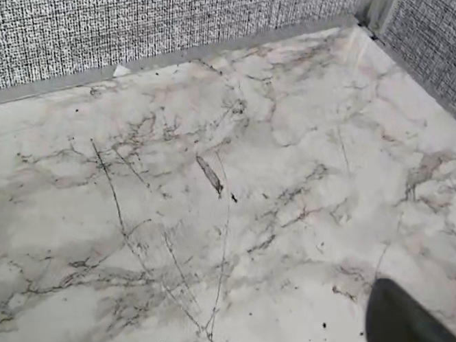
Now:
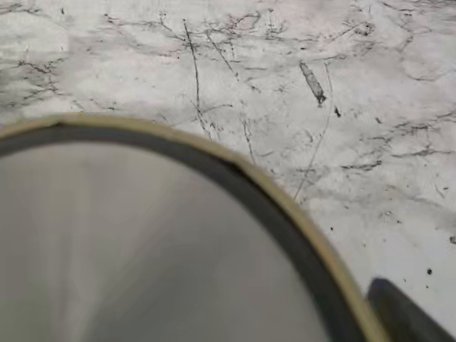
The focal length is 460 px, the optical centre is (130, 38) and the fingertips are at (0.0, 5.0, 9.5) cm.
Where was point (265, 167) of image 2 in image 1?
[190, 274]
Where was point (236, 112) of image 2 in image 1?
[156, 225]
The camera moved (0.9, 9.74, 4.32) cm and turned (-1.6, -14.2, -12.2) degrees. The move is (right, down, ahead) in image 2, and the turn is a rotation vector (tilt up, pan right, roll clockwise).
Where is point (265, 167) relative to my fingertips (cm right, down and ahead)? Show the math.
Same point in image 1: (190, 274)
Lens distortion: small, but non-square pixels can throw off triangulation
Depth ~ 29.7 cm
Right of the camera ~ 8.7 cm
Down from the camera ~ 7.8 cm
Offset = (right, down, depth) - fingertips = (8.7, 7.8, 29.7) - (0.0, 5.0, 9.5) = (8.7, 2.8, 20.2) cm
Between the fingers? no
